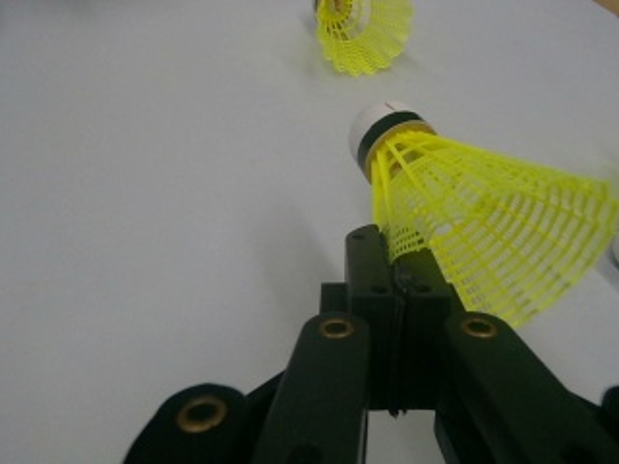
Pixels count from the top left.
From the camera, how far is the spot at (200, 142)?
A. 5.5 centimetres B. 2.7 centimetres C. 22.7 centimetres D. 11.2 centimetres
C. 22.7 centimetres
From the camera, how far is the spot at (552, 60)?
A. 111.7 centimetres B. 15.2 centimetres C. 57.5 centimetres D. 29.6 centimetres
D. 29.6 centimetres
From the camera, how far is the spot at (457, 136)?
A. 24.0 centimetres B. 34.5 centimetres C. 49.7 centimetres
A. 24.0 centimetres
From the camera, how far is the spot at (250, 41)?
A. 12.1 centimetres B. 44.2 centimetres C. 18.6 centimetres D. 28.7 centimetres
D. 28.7 centimetres
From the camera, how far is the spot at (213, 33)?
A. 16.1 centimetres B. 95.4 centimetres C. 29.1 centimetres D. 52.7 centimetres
C. 29.1 centimetres
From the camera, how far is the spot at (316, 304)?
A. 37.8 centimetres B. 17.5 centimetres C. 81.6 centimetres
B. 17.5 centimetres
